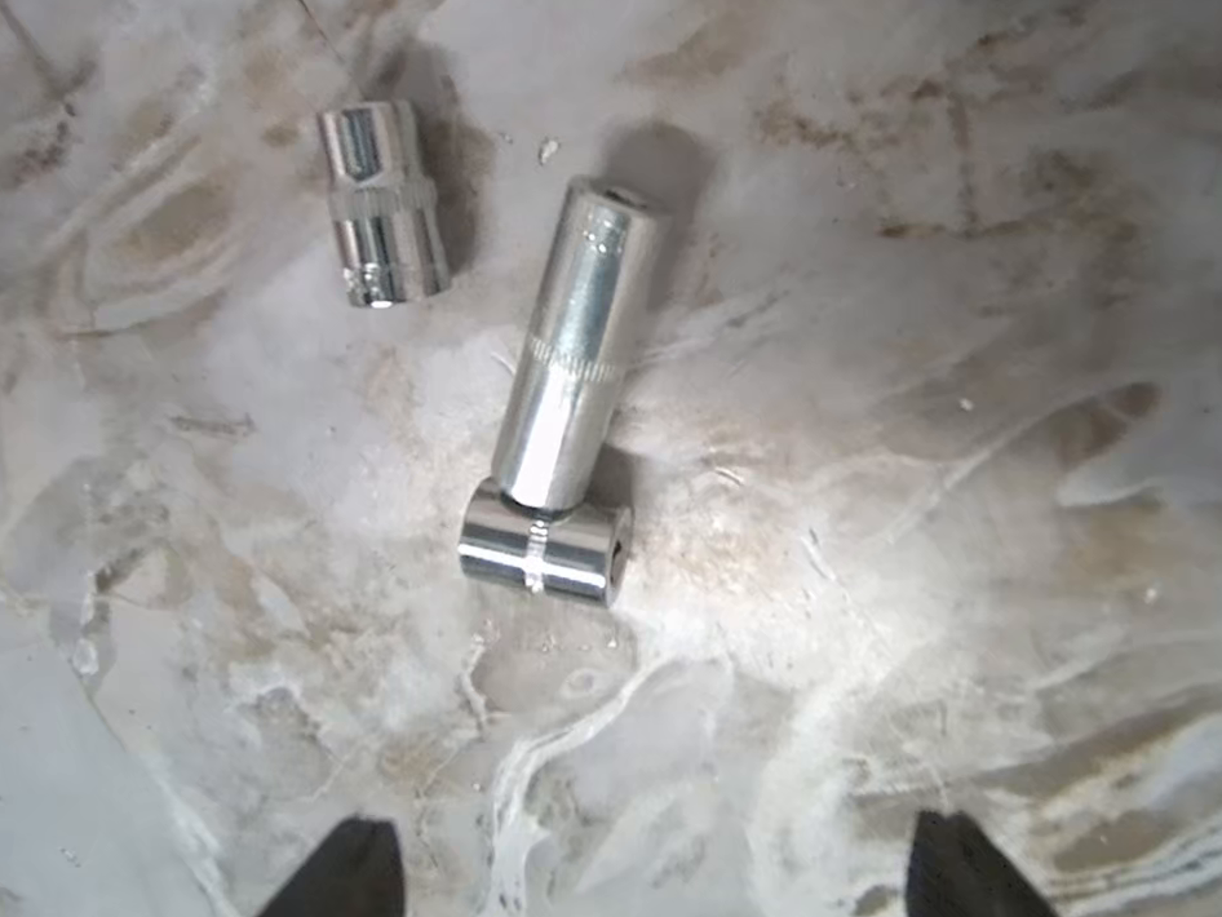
Is the sockets's pixel x-coordinate less than half the image width?
yes
If x were measured leftward from the right edge, which of the sockets and the image centre would have the higher x, the object or the centre?
the object
